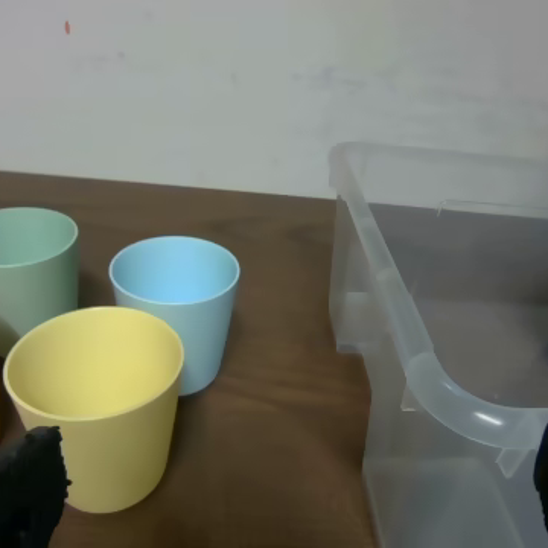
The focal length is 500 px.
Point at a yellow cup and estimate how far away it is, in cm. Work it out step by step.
Location: (93, 366)
Endpoints: (64, 316), (158, 480)
Size in pixels = sqrt((158 - 64)**2 + (480 - 316)**2) = 189 px
Actual size ~ 9.8 cm
Distance = focal length * actual size / size in pixels = 500 * 9.8 / 189 = 25.9 cm
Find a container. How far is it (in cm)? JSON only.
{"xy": [465, 227], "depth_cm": 40.7}
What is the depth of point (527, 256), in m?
0.426
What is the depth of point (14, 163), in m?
0.594
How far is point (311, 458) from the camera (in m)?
0.295
